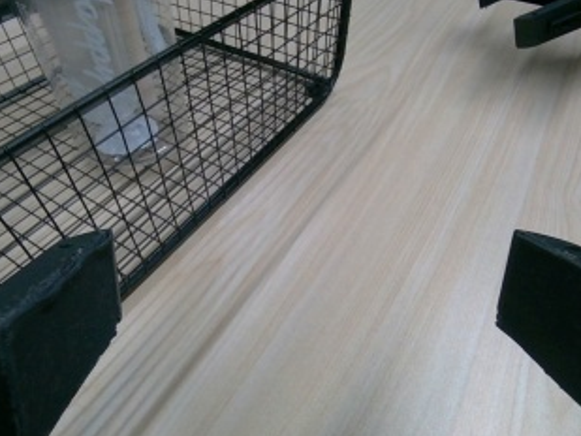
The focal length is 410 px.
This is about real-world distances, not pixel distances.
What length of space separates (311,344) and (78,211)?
6.24 inches

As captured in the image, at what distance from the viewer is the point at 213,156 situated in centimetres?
27.5

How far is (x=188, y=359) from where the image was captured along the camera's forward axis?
7.34 inches

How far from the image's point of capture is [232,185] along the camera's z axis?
0.835ft

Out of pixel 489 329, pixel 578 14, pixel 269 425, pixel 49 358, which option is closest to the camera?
pixel 49 358

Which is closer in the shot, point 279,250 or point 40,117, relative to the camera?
point 279,250

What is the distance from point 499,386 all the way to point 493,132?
190 millimetres

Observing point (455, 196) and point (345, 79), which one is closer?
point (455, 196)

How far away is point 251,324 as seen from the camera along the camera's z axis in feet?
0.65

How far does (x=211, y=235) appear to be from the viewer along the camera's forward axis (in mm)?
234

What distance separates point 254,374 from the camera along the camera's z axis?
183 mm

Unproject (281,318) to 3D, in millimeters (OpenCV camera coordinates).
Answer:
(-5, 50, 201)

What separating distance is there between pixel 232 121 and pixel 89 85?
100mm

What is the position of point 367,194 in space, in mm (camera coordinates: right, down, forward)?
(48, -15, 258)

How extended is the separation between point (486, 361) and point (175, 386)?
0.14 meters

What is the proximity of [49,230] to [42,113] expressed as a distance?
12.5 centimetres

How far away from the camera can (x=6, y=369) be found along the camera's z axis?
5.3cm

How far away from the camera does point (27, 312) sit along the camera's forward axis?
0.06 meters

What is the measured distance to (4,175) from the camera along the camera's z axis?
258 mm

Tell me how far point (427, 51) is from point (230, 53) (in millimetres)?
182

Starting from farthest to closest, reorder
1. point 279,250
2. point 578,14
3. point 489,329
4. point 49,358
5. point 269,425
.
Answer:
point 578,14 → point 279,250 → point 489,329 → point 269,425 → point 49,358

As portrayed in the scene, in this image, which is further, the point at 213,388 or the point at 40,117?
the point at 40,117

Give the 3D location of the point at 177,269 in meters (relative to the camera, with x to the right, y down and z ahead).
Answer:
(-0.061, 0.028, 0.219)
